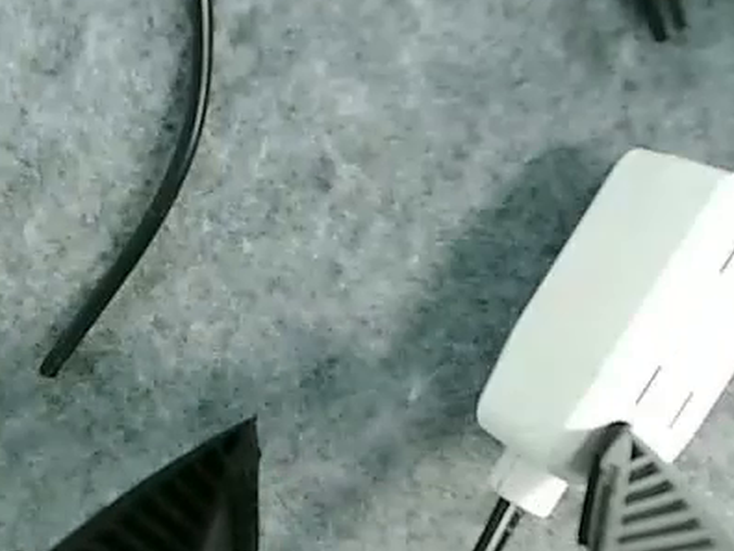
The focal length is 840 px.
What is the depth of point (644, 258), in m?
0.123
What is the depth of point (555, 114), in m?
0.134
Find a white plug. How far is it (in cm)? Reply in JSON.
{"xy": [675, 271], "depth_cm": 12.1}
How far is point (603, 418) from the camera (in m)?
0.124
